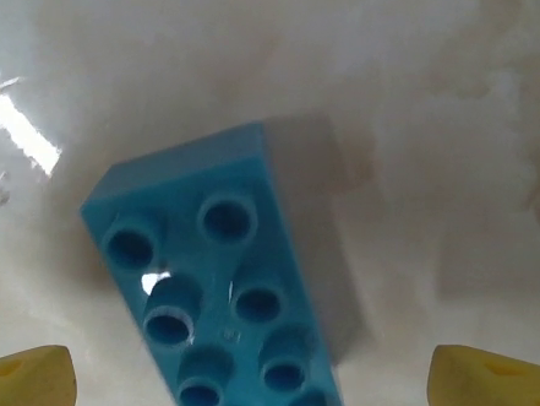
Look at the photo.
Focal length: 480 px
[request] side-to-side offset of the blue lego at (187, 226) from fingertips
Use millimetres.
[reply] Left 11 millimetres.
